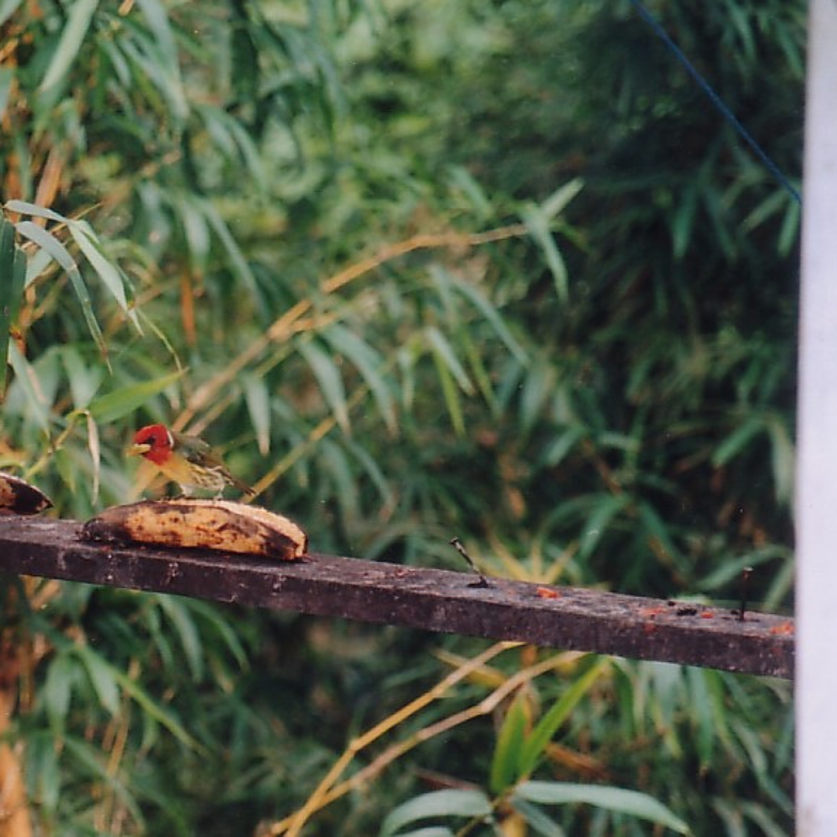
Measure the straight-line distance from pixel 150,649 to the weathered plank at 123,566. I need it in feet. I get 2.8 feet.
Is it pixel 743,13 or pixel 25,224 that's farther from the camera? Looks like pixel 743,13.
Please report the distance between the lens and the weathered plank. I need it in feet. 4.4 feet.
